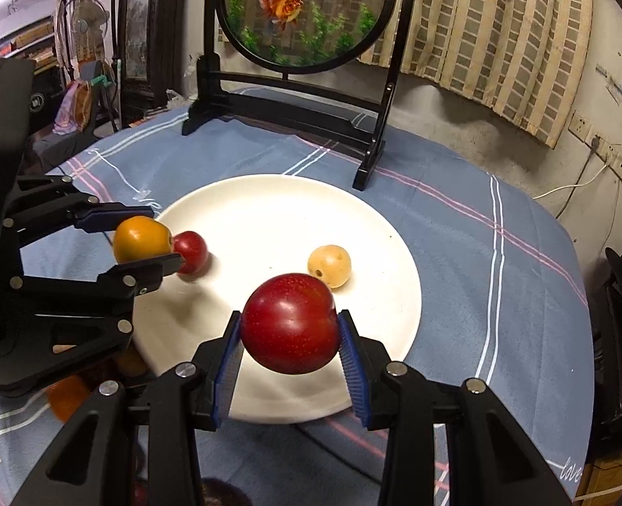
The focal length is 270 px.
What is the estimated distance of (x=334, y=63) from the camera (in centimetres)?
32.8

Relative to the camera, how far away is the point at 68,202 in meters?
0.108

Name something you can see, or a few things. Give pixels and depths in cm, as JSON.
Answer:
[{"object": "red plum", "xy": [290, 323], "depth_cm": 9.2}, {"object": "black stand", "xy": [287, 105], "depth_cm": 41.1}, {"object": "small red fruit", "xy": [192, 251], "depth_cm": 21.2}, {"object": "pale yellow loquat", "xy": [330, 266], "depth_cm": 22.4}]

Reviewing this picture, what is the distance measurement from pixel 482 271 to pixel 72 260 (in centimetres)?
46.8

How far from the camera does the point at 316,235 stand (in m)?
0.286

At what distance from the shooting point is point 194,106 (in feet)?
1.402

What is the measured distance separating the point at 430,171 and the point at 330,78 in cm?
76.4

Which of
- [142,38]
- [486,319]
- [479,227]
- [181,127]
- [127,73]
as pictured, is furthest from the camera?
[127,73]

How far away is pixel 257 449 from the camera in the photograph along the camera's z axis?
0.490ft

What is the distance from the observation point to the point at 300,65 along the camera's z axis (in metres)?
0.352

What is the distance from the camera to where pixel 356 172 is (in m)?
0.367

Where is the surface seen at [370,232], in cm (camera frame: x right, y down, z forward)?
(6.1, -2.1, 27.5)

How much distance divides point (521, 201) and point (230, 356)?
546 mm

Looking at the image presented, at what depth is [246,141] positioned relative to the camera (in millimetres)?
414

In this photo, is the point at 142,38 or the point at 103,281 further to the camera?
the point at 142,38

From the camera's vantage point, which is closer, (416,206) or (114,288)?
(114,288)

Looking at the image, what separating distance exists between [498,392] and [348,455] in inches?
5.87

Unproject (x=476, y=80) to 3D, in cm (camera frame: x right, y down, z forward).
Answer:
(52.7, -52.9, 60.5)
